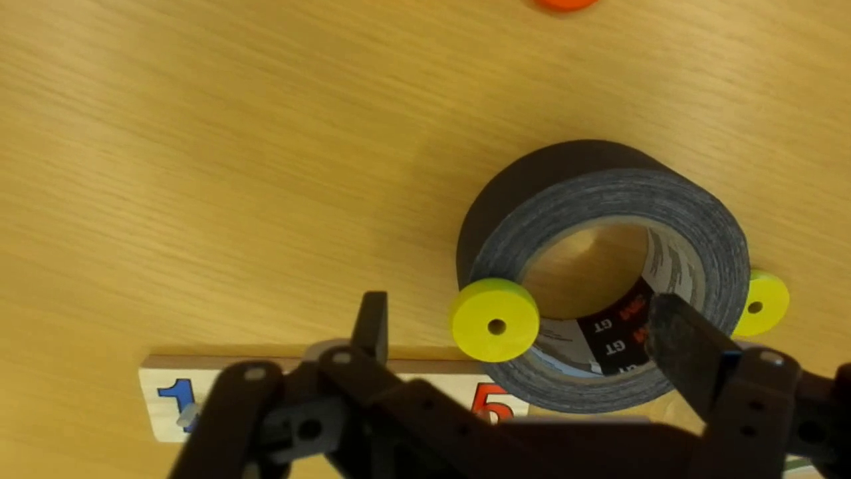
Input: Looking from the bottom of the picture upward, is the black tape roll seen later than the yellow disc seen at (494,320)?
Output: yes
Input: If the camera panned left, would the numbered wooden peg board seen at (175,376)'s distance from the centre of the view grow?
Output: no
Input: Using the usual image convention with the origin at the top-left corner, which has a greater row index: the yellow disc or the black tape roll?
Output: the yellow disc
